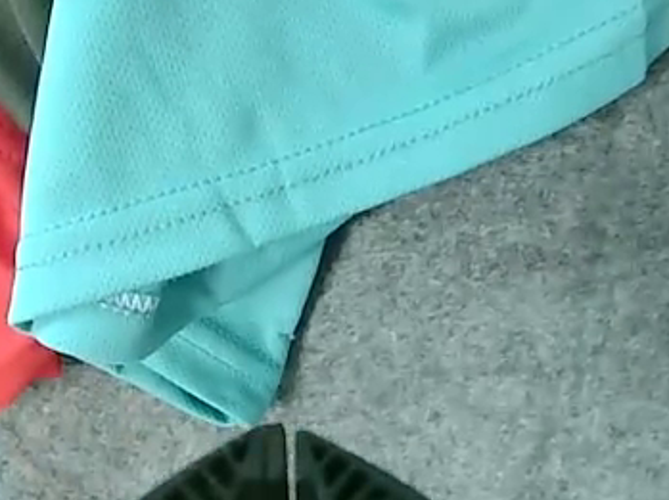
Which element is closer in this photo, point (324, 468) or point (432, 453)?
point (324, 468)

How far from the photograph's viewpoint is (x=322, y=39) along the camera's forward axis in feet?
0.60

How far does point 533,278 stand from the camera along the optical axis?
0.21 m

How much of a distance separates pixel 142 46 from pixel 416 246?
3.49 inches

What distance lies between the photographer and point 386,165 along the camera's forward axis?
7.45 inches

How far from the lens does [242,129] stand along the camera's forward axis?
0.588 feet

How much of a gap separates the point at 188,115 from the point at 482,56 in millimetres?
64

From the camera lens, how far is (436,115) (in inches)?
7.47

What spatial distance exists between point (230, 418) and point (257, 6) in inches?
4.06

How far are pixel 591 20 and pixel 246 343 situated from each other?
0.11m

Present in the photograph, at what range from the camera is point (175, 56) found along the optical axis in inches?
6.79

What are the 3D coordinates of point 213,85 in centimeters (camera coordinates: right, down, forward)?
(-2.4, -3.3, 17.6)

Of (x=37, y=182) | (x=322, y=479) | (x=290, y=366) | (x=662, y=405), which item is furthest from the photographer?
(x=290, y=366)

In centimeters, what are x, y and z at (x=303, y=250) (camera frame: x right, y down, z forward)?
(-0.8, 0.0, 21.4)

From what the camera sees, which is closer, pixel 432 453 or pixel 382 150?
pixel 382 150

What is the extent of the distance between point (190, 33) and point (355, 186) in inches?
1.82

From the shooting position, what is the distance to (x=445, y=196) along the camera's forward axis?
22.3 centimetres

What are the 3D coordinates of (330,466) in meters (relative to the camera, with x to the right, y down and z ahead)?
(-0.001, 0.031, 0.120)

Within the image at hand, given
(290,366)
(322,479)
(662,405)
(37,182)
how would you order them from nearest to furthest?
(322,479)
(37,182)
(662,405)
(290,366)

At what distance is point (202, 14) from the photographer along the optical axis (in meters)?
0.17

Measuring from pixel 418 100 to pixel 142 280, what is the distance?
70 mm

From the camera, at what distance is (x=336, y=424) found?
0.23m
